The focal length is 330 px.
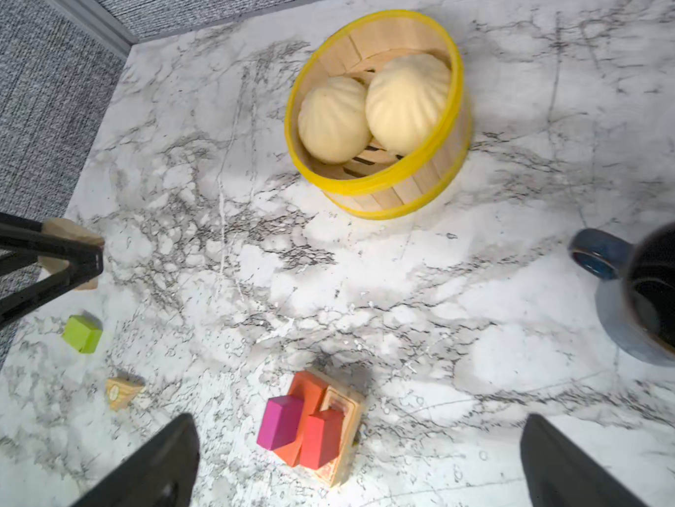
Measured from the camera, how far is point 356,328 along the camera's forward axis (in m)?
0.298

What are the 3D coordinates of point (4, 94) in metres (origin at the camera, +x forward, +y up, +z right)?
(0.578, 0.245, -0.544)

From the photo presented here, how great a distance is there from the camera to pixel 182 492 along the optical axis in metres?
0.091

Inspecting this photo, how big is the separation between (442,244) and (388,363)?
4.12 inches

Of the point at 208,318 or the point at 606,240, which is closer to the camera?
the point at 606,240

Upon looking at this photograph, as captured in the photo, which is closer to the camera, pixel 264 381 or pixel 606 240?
pixel 606 240

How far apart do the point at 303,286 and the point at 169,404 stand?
19.8 cm

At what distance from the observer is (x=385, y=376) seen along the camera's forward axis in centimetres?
27.6

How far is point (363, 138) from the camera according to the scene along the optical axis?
0.293 m

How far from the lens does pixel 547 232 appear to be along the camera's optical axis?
0.242 meters

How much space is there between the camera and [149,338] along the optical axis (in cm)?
42.2

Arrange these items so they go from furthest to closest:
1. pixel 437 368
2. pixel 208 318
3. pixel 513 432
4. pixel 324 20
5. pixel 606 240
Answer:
1. pixel 324 20
2. pixel 208 318
3. pixel 437 368
4. pixel 513 432
5. pixel 606 240

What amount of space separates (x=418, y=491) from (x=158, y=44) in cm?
73.2

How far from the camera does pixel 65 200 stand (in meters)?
0.664

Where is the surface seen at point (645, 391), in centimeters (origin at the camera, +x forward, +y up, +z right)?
(19.5, -8.1, 19.3)

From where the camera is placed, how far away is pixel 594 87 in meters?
0.250

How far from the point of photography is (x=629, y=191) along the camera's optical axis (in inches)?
8.78

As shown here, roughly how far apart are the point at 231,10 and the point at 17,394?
637 mm

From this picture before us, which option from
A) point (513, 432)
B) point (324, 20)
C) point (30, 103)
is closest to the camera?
point (513, 432)

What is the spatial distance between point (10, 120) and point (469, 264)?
2.488 feet

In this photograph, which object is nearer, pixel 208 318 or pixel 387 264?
pixel 387 264

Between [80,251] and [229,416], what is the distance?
21.4 centimetres

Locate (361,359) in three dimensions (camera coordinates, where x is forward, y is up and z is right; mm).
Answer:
(289, -86, 22)
